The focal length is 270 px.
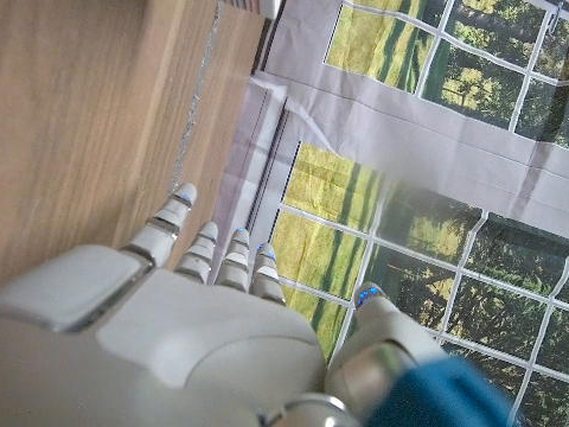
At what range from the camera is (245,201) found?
0.526m

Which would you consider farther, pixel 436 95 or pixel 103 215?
pixel 436 95

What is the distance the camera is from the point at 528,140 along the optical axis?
0.552 m

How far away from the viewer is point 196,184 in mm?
352

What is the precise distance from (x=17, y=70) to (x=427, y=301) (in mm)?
638

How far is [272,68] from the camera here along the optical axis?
53.8cm

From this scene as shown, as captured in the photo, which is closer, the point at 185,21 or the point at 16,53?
the point at 16,53

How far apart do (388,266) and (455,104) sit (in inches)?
12.69

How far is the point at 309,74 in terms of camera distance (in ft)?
1.761

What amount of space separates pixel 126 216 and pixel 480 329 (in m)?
0.670

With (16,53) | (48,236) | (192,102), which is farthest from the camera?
(192,102)

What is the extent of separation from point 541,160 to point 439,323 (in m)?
0.355

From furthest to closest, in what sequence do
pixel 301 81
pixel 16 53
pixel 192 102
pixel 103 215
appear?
pixel 301 81 > pixel 192 102 > pixel 103 215 > pixel 16 53

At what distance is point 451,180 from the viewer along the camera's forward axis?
548 millimetres

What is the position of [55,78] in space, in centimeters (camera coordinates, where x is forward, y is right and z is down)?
(10.7, -9.5, -5.1)

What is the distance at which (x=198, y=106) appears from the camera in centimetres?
28.4

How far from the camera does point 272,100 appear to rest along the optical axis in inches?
21.01

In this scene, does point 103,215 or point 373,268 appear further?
point 373,268

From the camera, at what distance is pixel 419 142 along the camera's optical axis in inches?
21.42

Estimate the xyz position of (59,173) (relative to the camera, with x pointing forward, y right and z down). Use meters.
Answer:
(0.122, -0.107, -0.017)

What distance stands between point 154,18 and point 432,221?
0.556 meters

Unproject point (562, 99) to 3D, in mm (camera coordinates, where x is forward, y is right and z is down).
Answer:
(552, 540, -205)

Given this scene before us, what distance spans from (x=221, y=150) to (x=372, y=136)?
0.982 feet
